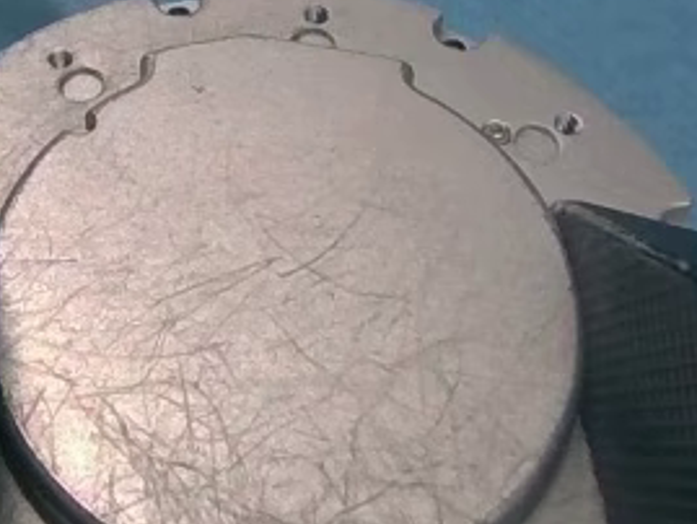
[request] How far does the camera sit from the point at (x=615, y=19)? No need to be exact.
[reply] About 0.17 metres
[request] Find the difference in distance from the camera, the point at (x=695, y=84) versus the point at (x=662, y=198). No need to be exact.
[reply] About 0.05 metres
[request] Guess how far the point at (x=187, y=224) is from the lens. No need to be exact.
[reply] About 0.10 metres
[request] Give me the depth of the point at (x=63, y=281). No need to be exact.
[reply] About 0.09 metres
[request] Find out if the point at (x=568, y=143) is farther than 0.08 metres from the camera
Answer yes or no.
[reply] Yes
[request] The point at (x=695, y=84) and the point at (x=187, y=224): distance? No need to be exact.
[reply] About 0.10 metres
[request] 0.044 metres — is the point at (x=633, y=522) closer than that to the camera? Answer yes or no.
[reply] No
[request] Judging from the image, how far is the point at (x=633, y=522) from the point at (x=568, y=143)? No need to be exact.
[reply] About 0.04 metres
